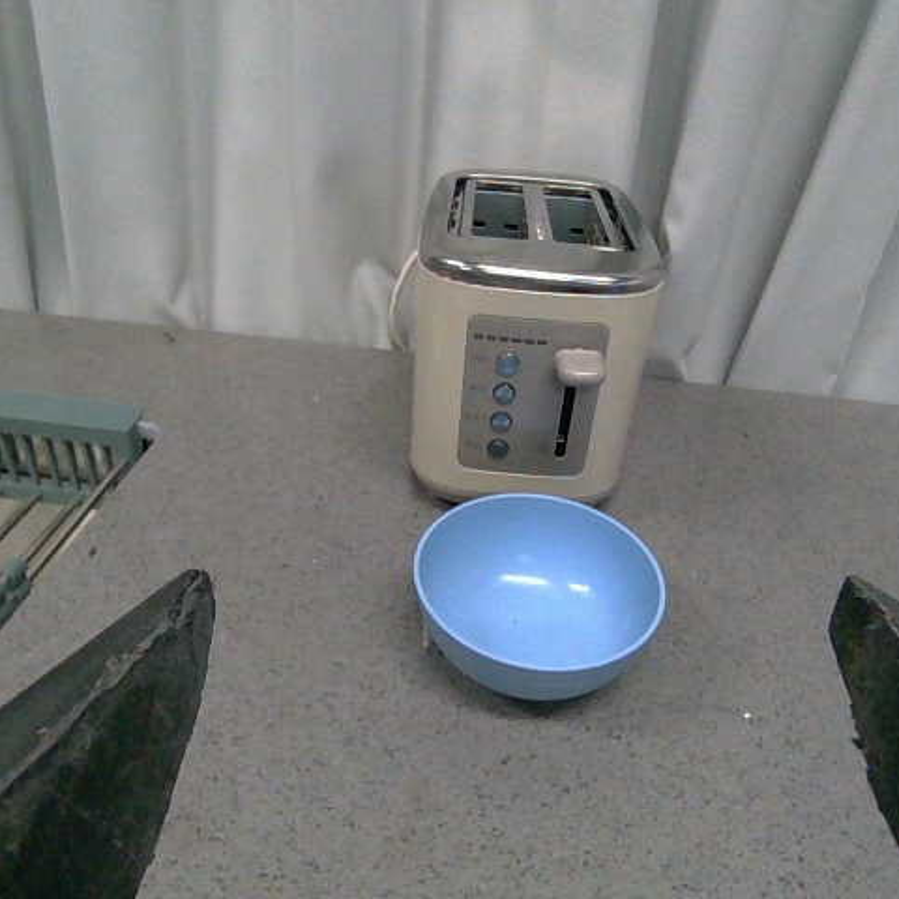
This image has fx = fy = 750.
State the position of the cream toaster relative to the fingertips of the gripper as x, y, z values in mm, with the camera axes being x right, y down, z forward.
(46, -131, 329)

